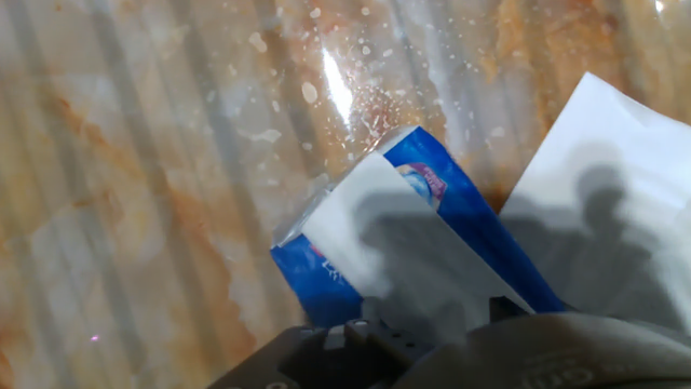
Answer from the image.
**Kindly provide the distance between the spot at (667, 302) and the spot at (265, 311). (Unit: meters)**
About 0.232 m.

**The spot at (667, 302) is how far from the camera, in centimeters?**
About 28.0 cm.

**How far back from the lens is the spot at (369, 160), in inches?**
About 9.0 in.

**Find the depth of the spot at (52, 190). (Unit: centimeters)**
About 28.3 cm.

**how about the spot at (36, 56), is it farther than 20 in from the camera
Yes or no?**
No.

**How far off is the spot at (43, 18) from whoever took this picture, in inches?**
About 10.8 in.

